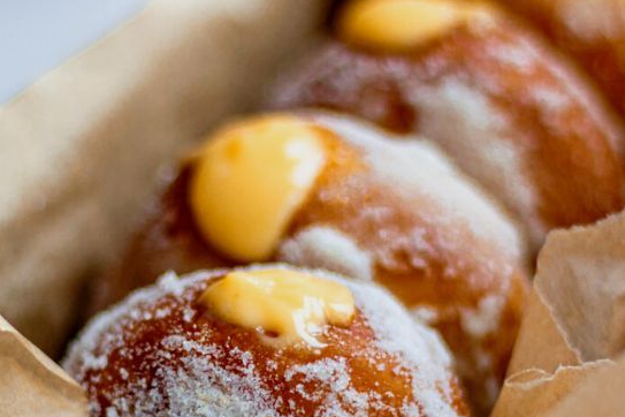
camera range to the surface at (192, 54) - 636 millimetres
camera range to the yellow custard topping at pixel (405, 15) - 615 millimetres
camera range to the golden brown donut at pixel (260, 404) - 471 millimetres
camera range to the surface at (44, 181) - 576 millimetres
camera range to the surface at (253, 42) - 665 millimetres
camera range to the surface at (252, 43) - 665 millimetres
